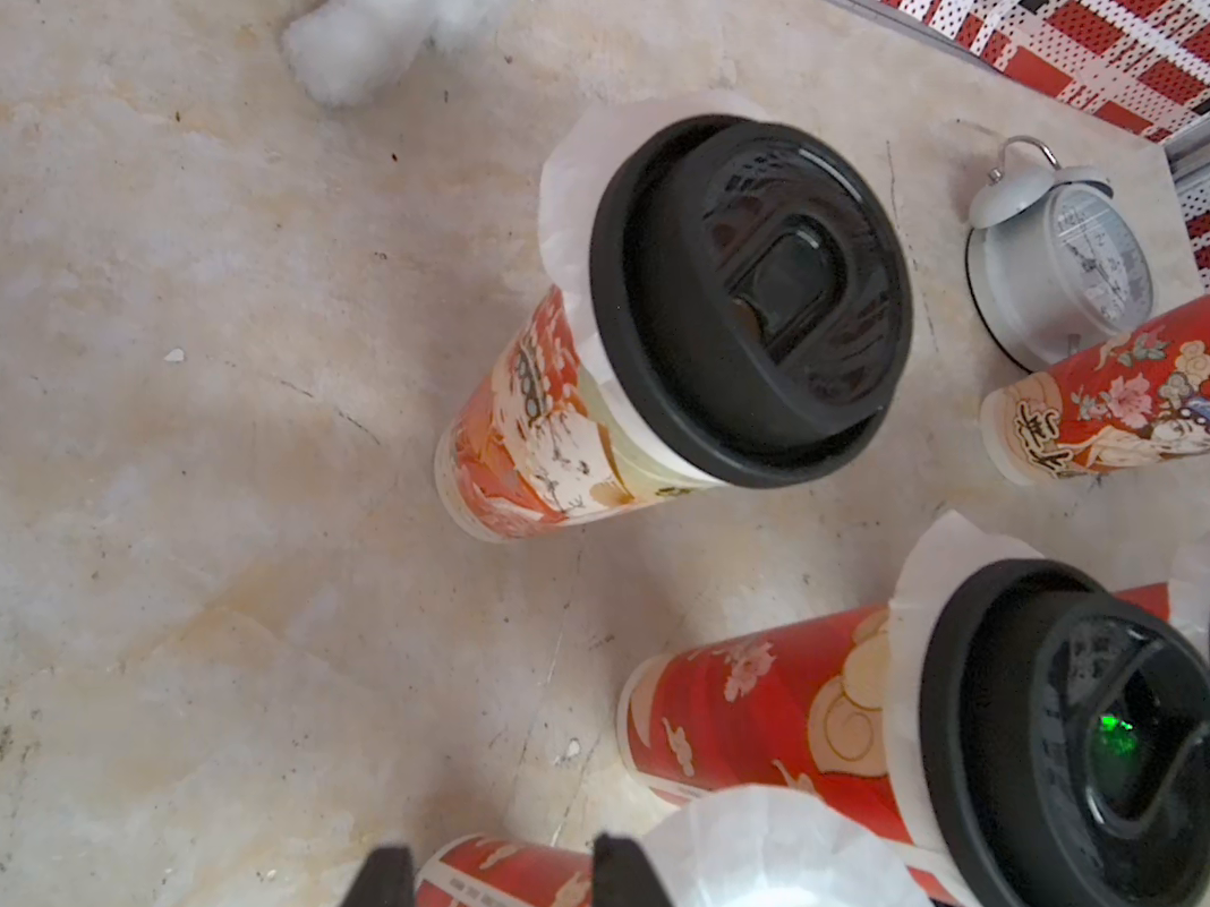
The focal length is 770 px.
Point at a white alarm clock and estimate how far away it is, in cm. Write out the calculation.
Pixel: (1061, 261)
Opposite edges: (967, 279), (1121, 214)
Size in pixels = sqrt((1121 - 967)^2 + (279 - 214)^2) = 167 px
Physical size: about 11.1 cm
Depth = focal length * physical size / size in pixels = 770 * 11.1 / 167 = 51.2 cm
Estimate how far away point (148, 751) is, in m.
0.263
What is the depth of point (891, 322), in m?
0.184
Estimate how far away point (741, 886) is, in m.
0.149
